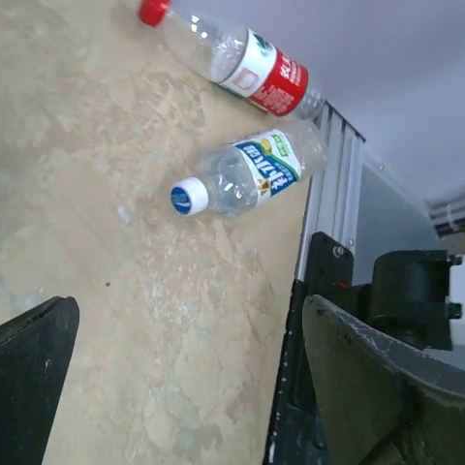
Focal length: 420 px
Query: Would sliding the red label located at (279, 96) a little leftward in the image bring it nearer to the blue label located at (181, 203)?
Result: Yes
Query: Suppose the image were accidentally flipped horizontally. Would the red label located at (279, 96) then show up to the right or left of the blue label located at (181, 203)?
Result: Left
